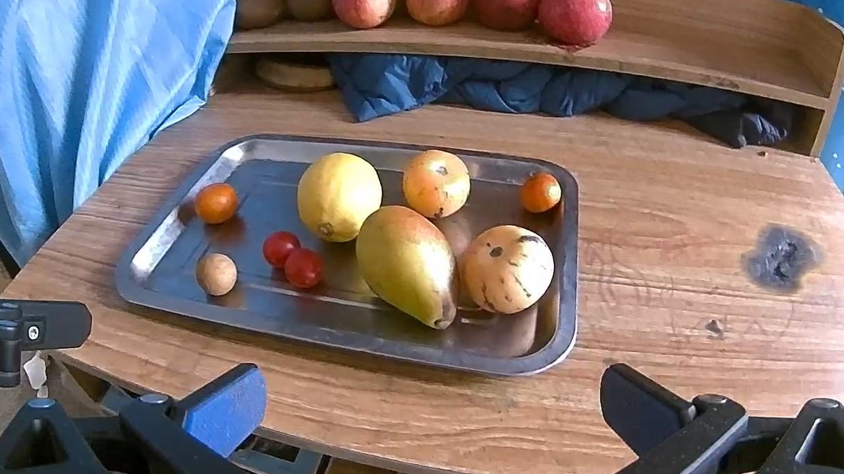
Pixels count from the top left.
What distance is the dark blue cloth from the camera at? 46.5 centimeters
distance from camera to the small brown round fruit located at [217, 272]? 30.0 centimeters
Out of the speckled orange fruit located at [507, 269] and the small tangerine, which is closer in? The speckled orange fruit
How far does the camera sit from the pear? 27.5 centimeters
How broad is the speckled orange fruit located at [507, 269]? 5.2 centimeters
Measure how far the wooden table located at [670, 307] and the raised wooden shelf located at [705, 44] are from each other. 31.8 centimeters
